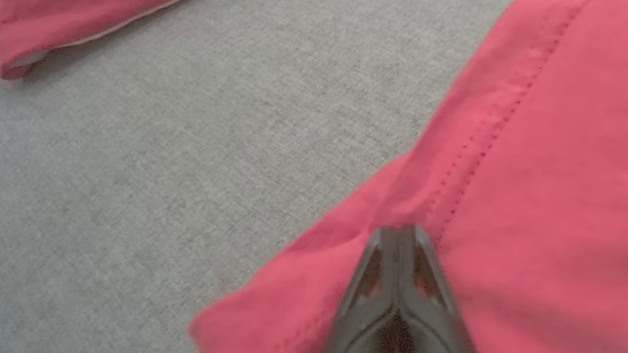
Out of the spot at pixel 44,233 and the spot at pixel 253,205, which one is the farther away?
the spot at pixel 44,233
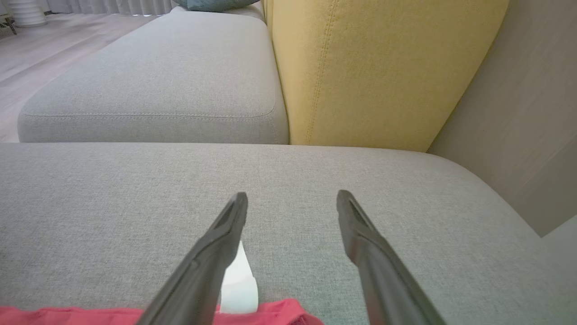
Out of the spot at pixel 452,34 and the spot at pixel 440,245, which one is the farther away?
the spot at pixel 452,34
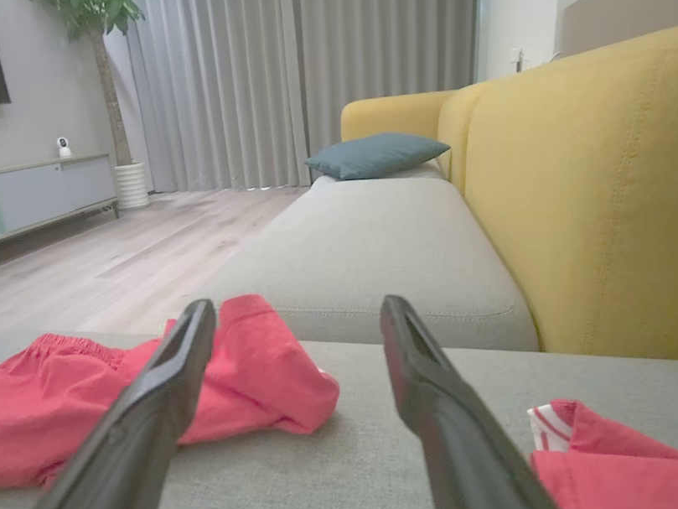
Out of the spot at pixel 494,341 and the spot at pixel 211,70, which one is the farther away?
the spot at pixel 211,70
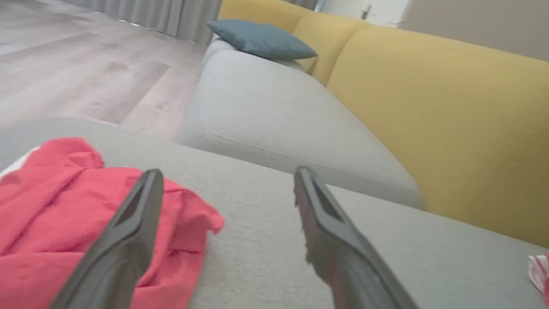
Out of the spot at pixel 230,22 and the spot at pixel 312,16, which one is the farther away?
the spot at pixel 312,16
